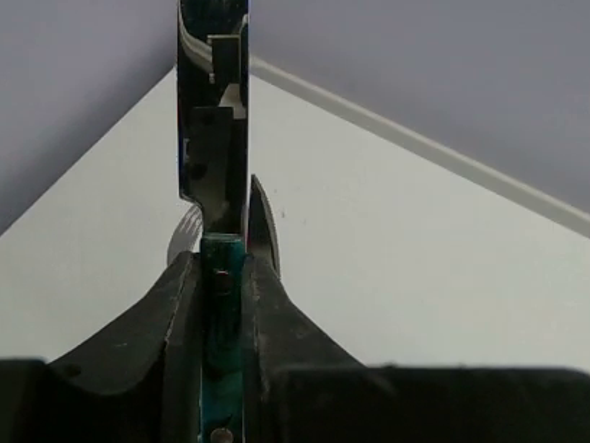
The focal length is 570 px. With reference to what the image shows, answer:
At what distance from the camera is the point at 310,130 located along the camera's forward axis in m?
0.563

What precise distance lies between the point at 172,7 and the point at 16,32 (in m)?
0.212

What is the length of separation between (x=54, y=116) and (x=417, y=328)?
35.4 cm

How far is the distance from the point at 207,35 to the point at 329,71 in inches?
19.63

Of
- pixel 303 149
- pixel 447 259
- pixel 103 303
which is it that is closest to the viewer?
pixel 103 303

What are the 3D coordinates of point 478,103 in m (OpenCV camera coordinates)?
(0.172, -0.112, 0.544)

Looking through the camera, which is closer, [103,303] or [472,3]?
[103,303]

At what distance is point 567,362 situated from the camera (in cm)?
46.9

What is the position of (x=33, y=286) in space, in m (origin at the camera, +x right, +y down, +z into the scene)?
(-0.200, 0.050, 0.418)

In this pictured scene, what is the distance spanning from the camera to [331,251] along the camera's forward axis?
487mm

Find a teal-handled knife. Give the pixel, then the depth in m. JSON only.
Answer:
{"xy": [215, 123], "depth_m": 0.118}

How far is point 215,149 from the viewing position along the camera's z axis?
120 mm

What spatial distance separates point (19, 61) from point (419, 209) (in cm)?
36.1

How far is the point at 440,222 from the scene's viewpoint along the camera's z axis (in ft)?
1.732

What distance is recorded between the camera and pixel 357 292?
469 millimetres

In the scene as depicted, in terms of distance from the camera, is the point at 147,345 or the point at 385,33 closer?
the point at 147,345

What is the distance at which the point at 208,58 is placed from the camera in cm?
11.4

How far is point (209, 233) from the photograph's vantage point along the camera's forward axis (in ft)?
0.415
